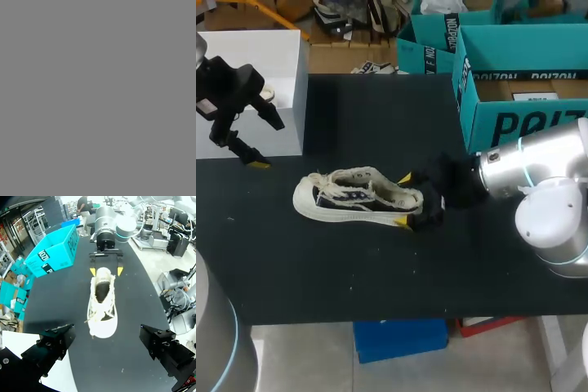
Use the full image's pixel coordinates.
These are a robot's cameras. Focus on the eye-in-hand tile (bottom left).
Operator: Which of these two is further from the camera: pixel 156,262, pixel 98,313?
Robot: Farther: pixel 156,262
Operator: How far does pixel 62,233 lie from the point of view of this shot? Measure in cm.
Robot: It's 61.5cm away.
Operator: What distance separates the shoe at pixel 102,305 from the camera? Measure in cm.
Robot: 24.1cm from the camera.
Operator: From this vantage point, how far off is pixel 69,303? Measure in cm.
Robot: Its depth is about 36.0cm.
Operator: Distance of pixel 112,323 relative to pixel 69,303? Measure in cm.
Robot: About 20.3cm, straight-line.
Operator: how far apart the shoe at pixel 102,305 and pixel 163,281
Measure in cm.
Robot: Looks like 103.3cm.
Operator: Which is closer to where the photo was taken from, pixel 163,281 or pixel 39,272?
Robot: It looks like pixel 39,272 is nearer.
